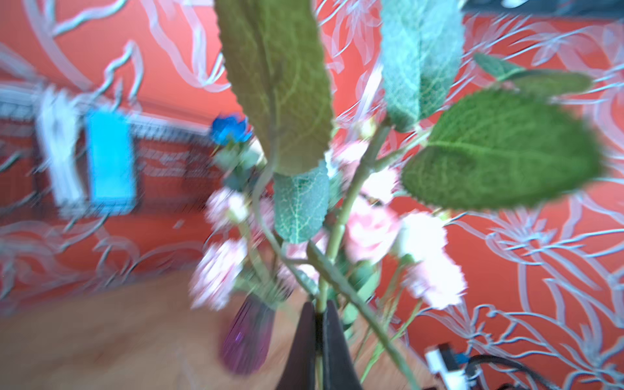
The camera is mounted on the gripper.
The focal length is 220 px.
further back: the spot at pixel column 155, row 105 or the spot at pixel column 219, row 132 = the spot at pixel column 155, row 105
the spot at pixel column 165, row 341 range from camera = 47.6 centimeters
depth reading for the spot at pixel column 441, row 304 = 27.0 centimeters
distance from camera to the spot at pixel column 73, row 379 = 38.1 centimeters
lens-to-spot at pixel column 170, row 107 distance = 46.0 centimeters
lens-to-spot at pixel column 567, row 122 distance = 5.0 centimeters
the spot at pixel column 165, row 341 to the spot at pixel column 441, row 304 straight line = 55.7 centimeters
